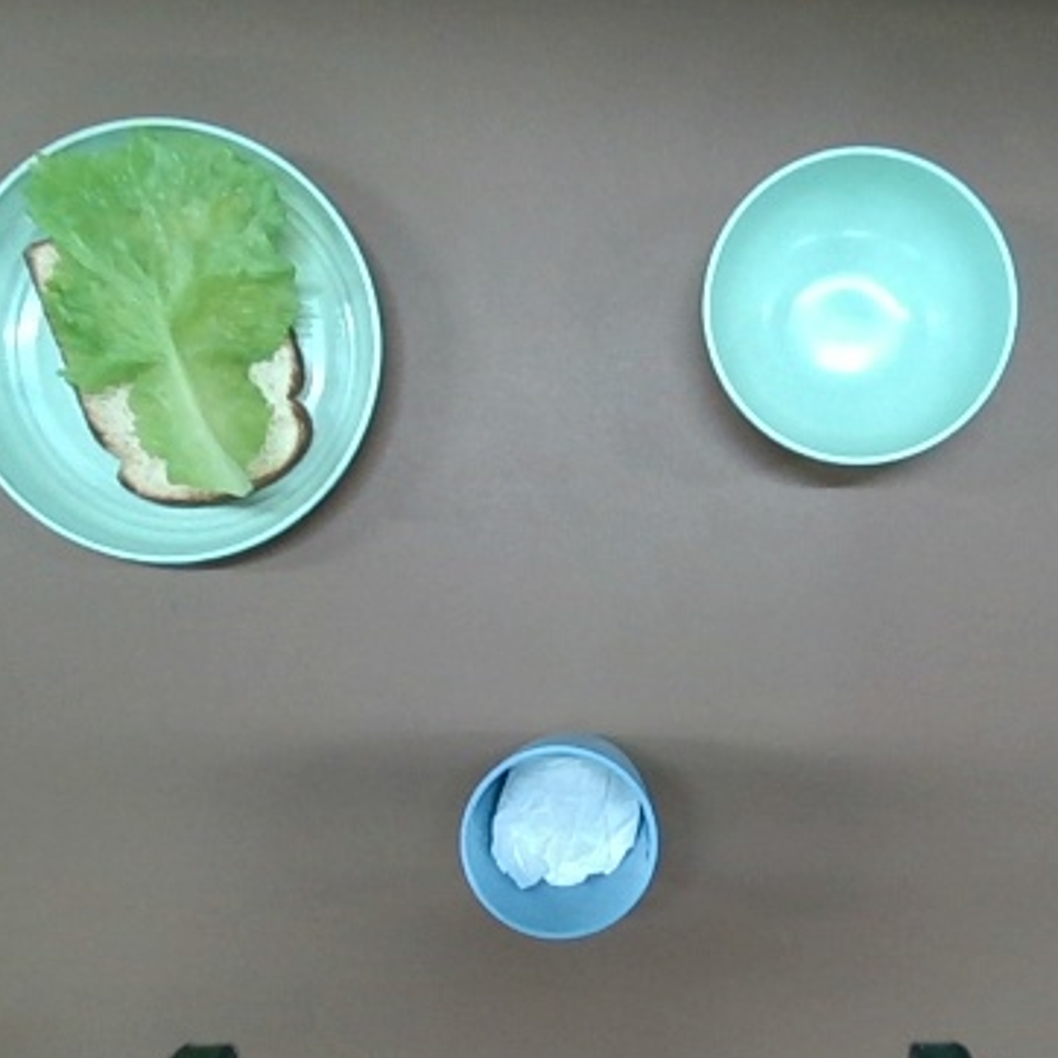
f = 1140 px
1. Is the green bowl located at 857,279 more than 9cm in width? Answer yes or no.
Yes
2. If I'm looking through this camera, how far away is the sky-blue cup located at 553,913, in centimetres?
Depth: 48.4cm.
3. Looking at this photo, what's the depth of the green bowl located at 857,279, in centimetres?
52.6cm.
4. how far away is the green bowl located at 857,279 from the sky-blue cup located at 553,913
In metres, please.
I get 0.319m.
